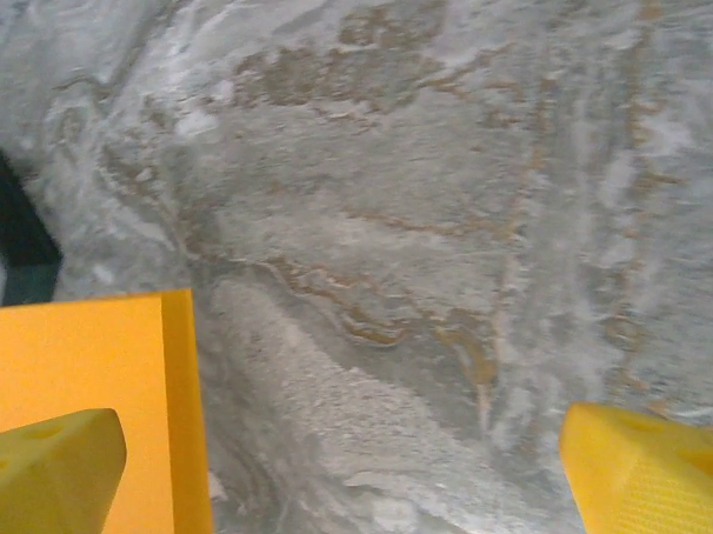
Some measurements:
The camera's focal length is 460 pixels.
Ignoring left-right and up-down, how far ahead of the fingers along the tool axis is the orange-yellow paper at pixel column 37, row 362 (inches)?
3.0 in
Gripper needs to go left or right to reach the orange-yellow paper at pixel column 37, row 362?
left
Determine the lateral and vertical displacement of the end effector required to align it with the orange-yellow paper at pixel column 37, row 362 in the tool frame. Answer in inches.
left by 4.7 in and down by 1.7 in
